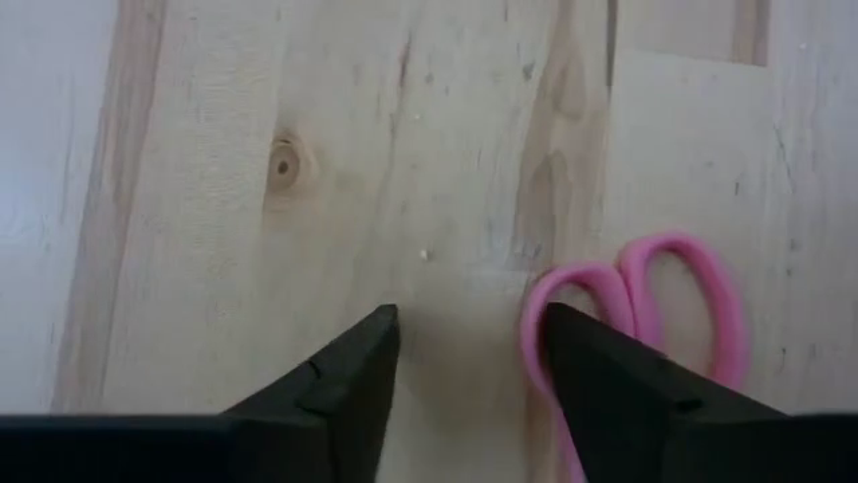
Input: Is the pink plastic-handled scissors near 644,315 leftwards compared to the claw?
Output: Nope.
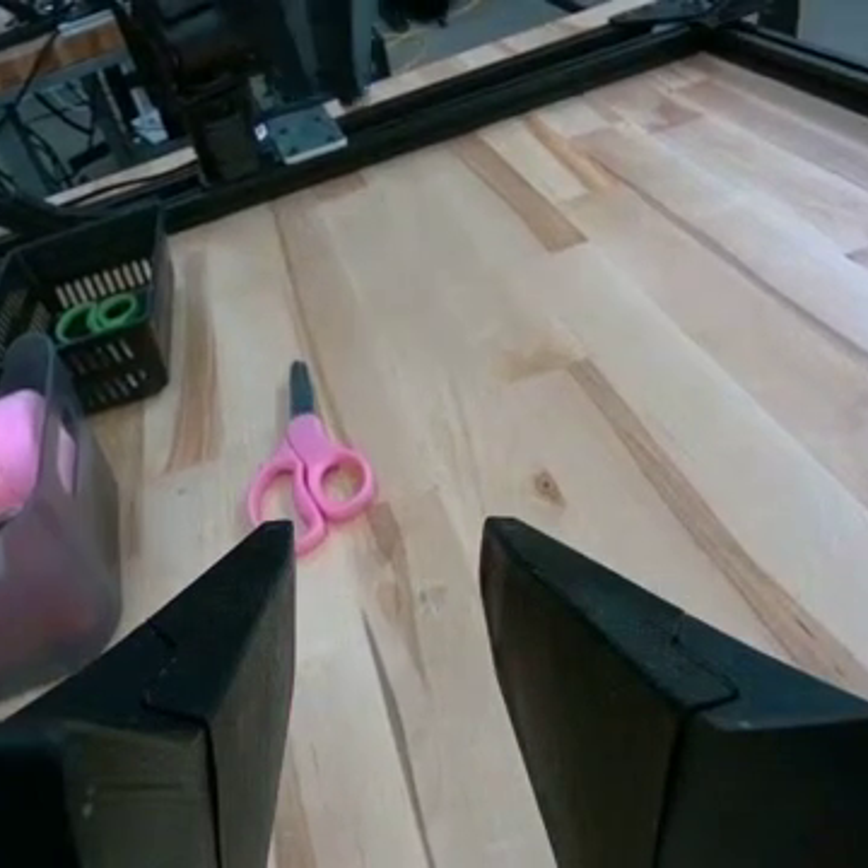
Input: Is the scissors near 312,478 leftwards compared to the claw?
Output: Yep.
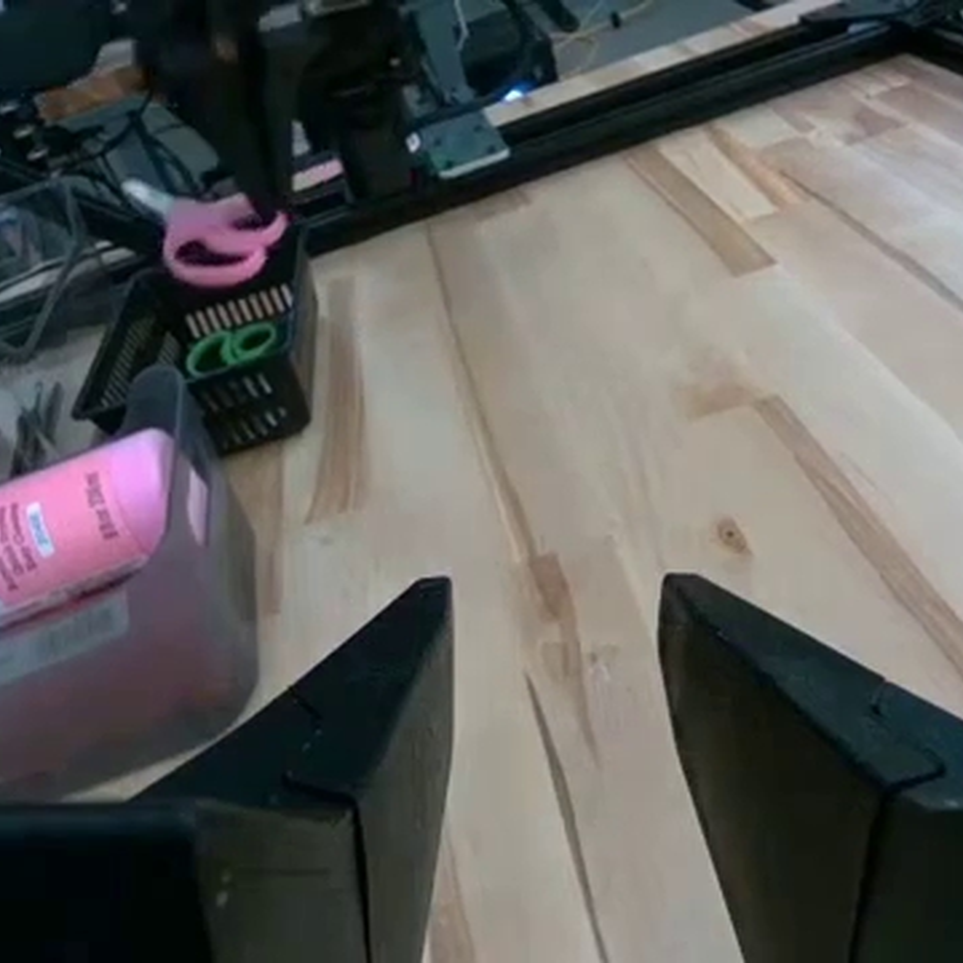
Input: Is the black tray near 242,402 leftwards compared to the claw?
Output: Yep.
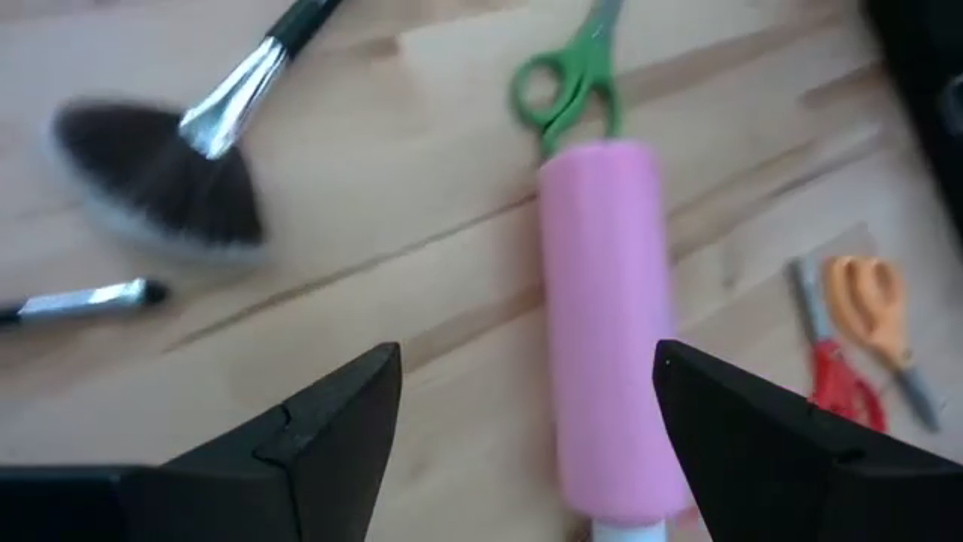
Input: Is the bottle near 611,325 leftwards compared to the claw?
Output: Nope.
